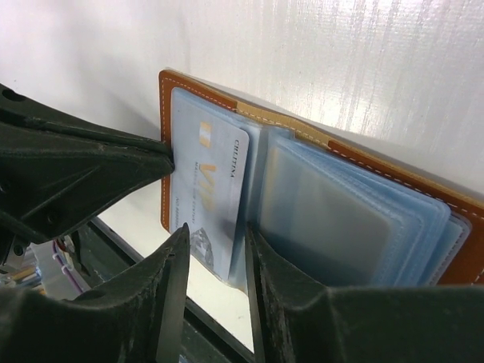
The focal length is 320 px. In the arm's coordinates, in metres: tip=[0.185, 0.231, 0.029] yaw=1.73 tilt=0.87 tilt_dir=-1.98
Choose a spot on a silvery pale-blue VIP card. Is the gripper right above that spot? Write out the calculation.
Silvery pale-blue VIP card: at (209, 144)
Going straight down, the gripper lands at: (227, 229)
Error right in the image ≈ -0.013 m
Error up in the image ≈ 0.040 m
Image right, in the arm's axes = (cos(yaw), sin(yaw)) = (cos(1.73), sin(1.73)) = (-0.159, 0.987)
Image up, in the arm's axes = (-sin(yaw), cos(yaw)) = (-0.987, -0.159)
Move = error right × image right + error up × image up = -0.013 × (-0.159, 0.987) + 0.040 × (-0.987, -0.159) = (-0.037, -0.019) m
Goal = tip + move = (0.185, 0.231) + (-0.037, -0.019) = (0.148, 0.212) m
Length of the move = √((-0.037)² + (-0.019)²) = 0.042 m
Lined up (within 0.02 m)? 0.042 ≥ 0.02, so no
